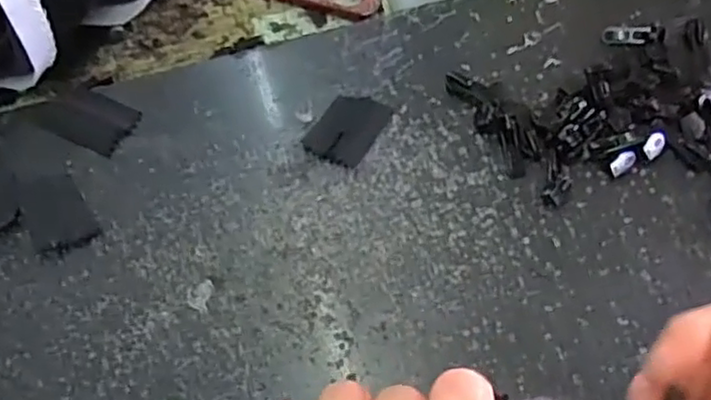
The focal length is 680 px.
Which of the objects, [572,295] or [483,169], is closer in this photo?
[572,295]

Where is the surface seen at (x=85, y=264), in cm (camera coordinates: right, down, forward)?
(-12.0, 2.9, 29.9)

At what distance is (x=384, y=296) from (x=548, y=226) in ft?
0.26

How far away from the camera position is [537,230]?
29.7 cm

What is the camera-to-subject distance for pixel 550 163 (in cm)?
30.9

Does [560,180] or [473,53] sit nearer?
[560,180]

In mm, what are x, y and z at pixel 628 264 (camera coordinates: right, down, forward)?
(116, 28, 289)

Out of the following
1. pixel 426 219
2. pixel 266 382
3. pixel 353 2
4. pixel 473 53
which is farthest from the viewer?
pixel 353 2

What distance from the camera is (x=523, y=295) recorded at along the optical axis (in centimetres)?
28.4

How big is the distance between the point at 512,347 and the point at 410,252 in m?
0.06

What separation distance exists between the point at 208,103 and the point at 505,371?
0.19 m

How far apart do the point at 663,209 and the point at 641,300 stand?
1.77 inches

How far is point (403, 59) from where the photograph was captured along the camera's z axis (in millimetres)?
341

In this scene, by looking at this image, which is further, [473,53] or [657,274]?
[473,53]

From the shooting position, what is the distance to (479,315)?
0.28 m

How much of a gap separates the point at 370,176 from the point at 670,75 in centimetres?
14.9

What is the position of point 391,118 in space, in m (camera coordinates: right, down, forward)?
(0.017, -0.039, 0.325)

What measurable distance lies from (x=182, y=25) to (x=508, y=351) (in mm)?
257

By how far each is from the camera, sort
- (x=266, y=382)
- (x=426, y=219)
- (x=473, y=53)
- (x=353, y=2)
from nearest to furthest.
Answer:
1. (x=266, y=382)
2. (x=426, y=219)
3. (x=473, y=53)
4. (x=353, y=2)

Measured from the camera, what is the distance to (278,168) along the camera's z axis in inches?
12.40

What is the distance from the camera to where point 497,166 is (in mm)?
312

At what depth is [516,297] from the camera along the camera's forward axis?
284 mm

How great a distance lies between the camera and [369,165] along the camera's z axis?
315mm
